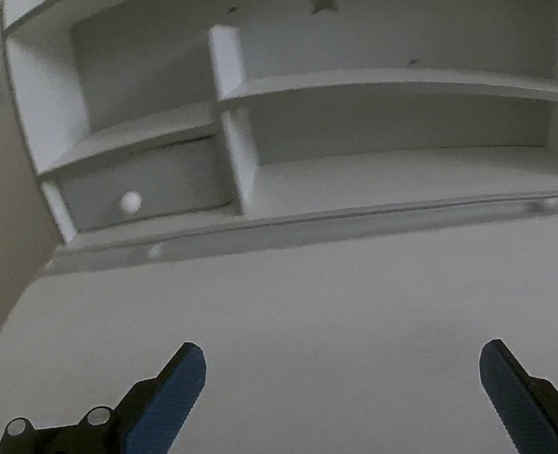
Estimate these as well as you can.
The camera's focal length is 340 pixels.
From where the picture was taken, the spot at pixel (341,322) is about 7.6 in away.
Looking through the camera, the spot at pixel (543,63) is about 13.2 in away.
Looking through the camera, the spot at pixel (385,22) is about 13.8 in away.
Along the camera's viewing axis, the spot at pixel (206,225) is 12.3 in out.
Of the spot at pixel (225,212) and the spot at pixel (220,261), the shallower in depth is the spot at pixel (220,261).
